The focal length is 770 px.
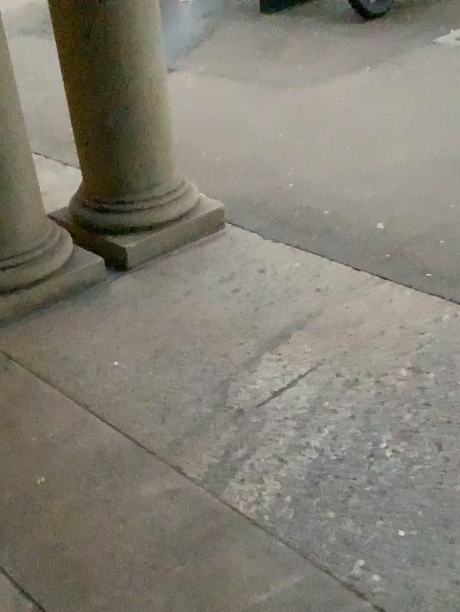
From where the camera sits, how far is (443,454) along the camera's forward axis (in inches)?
82.6

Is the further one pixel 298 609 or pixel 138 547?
pixel 138 547

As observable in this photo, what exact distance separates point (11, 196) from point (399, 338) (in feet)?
4.83

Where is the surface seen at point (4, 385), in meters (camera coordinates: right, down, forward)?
(-0.74, 0.26, 2.55)

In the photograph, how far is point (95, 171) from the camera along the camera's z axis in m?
3.26

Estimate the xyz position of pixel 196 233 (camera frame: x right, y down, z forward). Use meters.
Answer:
(-0.15, -0.32, 3.45)

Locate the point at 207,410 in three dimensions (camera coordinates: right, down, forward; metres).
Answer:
(-0.07, 0.32, 2.34)

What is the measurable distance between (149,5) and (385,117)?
2258 mm

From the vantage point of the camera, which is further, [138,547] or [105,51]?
[105,51]

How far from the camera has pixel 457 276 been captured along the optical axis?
302 centimetres

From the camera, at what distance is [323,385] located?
2.43m

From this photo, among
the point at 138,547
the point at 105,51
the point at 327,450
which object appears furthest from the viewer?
the point at 105,51

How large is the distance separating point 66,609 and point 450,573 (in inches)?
34.8

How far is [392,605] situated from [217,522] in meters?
0.49

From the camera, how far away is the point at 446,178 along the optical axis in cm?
391

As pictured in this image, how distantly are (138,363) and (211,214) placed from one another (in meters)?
1.09

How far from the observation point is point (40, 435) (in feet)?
7.51

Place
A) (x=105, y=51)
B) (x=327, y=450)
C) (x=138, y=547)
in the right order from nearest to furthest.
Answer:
(x=138, y=547) < (x=327, y=450) < (x=105, y=51)

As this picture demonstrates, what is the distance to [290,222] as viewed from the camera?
3.57 m

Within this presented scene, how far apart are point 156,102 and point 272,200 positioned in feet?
2.78

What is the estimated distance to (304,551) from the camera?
5.98 ft

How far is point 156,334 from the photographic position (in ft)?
9.08
